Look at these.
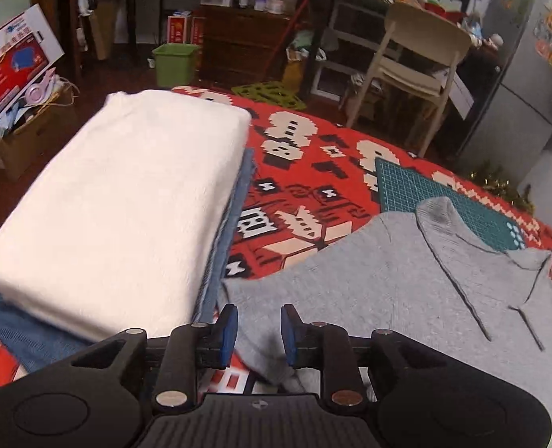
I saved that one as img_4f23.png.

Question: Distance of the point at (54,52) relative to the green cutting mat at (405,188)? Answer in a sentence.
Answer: They're about 1472 millimeters apart.

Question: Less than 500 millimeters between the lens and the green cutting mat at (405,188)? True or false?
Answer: True

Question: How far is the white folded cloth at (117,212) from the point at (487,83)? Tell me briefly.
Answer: approx 1710 millimeters

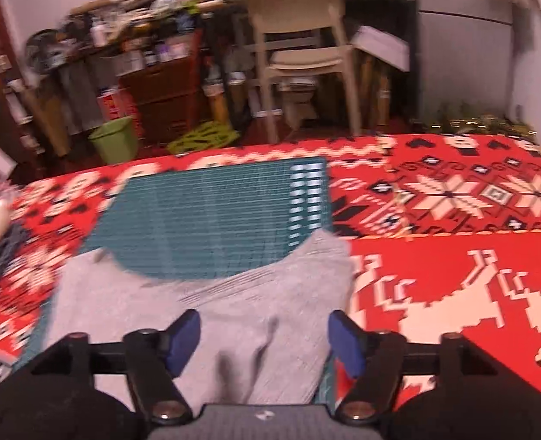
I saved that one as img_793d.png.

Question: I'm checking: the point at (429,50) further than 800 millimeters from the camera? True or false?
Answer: True

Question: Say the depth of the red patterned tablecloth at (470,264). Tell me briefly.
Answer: Maybe 236 millimeters.

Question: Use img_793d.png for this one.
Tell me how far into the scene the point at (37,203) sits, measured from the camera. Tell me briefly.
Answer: Looks like 477 millimeters.

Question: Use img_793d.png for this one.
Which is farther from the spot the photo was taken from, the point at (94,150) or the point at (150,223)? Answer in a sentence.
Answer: The point at (94,150) is further away.

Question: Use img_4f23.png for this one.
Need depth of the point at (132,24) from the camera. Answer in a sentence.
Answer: It's roughly 1480 millimeters from the lens.

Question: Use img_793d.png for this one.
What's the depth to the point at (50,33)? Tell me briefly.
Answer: 1593 millimeters from the camera.

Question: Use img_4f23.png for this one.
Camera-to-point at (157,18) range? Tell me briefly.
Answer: 1644 millimeters or so.

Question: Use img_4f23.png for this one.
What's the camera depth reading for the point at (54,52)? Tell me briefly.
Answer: 894 millimeters.

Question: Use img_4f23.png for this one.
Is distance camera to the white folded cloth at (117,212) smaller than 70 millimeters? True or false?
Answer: False

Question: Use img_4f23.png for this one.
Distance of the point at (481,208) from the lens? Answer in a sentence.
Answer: It's 386 millimeters away.

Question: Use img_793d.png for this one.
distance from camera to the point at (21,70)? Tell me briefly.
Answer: 1707 millimeters or so.

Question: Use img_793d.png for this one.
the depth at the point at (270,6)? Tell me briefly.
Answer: Close to 938 millimeters.

